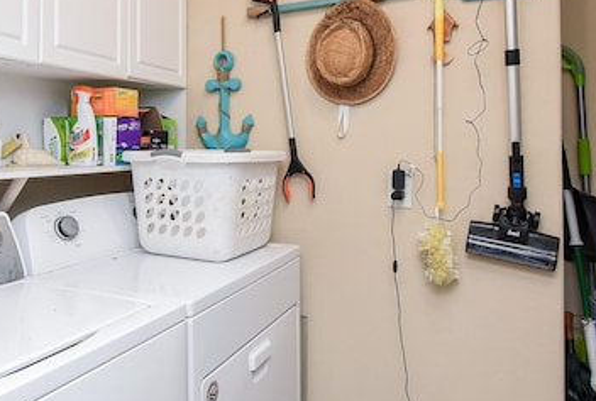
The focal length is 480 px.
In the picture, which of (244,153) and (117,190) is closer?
(244,153)

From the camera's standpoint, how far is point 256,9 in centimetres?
185

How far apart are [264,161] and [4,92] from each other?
3.08ft

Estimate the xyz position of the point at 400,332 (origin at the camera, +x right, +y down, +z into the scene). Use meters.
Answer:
(0.36, 0.47, 1.79)

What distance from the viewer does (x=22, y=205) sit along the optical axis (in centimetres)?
174

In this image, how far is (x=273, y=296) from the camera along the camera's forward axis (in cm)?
158

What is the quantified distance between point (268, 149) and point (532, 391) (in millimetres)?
1224

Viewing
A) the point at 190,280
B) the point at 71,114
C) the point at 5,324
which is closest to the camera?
the point at 5,324

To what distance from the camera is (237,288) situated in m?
1.35

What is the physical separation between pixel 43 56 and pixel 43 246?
55cm

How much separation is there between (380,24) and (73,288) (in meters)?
1.31

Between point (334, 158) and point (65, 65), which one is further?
point (334, 158)

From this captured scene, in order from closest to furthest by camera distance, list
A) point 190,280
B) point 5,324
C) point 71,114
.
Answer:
point 5,324, point 190,280, point 71,114

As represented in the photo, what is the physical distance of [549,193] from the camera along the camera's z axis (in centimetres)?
159

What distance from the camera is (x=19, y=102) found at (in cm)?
161

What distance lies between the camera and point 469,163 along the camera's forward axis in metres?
1.65

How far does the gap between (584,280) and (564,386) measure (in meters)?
0.45

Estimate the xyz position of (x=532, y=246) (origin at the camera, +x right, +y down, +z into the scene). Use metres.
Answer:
(0.73, 0.14, 1.58)

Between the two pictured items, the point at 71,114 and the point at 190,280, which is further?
the point at 71,114

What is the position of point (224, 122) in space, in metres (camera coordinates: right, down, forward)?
(-0.31, -0.33, 1.93)

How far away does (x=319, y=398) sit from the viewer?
1925 millimetres

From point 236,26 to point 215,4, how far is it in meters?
0.14

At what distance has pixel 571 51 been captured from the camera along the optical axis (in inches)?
75.6
